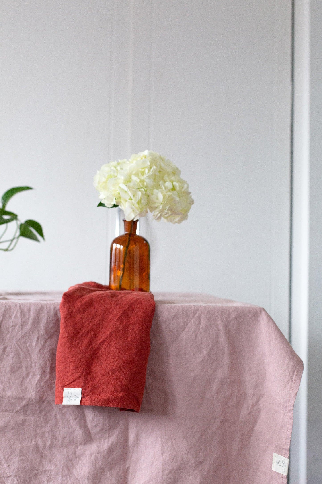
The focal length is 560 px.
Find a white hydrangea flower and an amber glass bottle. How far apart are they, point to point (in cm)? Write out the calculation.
White hydrangea flower: at (145, 187), depth ≈ 105.9 cm
Amber glass bottle: at (130, 261), depth ≈ 113.3 cm
Difference across the image ≈ 14.4 cm
Depth difference = 113.3 − 105.9 = 7.4 cm
Straight-line distance = √(difference across the image² + depth difference²) = √(14.4² + 7.4²) = 16.2 cm
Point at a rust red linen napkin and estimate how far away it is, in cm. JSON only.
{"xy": [104, 345], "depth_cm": 96.7}
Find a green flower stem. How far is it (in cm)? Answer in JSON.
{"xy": [125, 255], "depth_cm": 112.9}
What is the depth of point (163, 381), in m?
1.004
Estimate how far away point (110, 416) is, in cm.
98.6
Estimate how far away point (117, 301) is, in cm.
99.2
